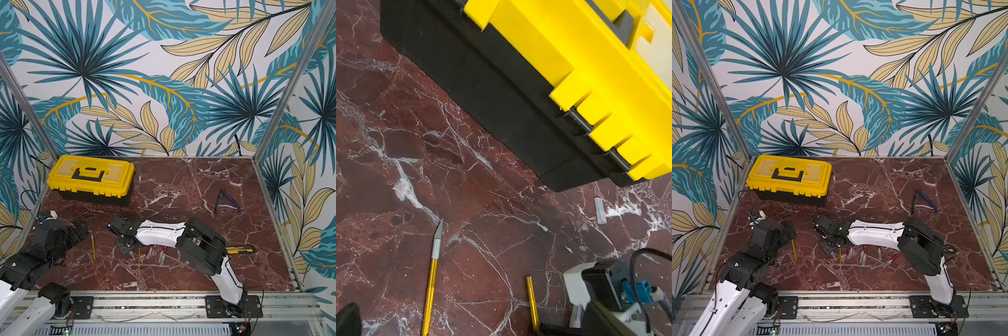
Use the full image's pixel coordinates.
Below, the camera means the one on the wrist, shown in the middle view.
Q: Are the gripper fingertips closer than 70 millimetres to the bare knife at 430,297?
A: no
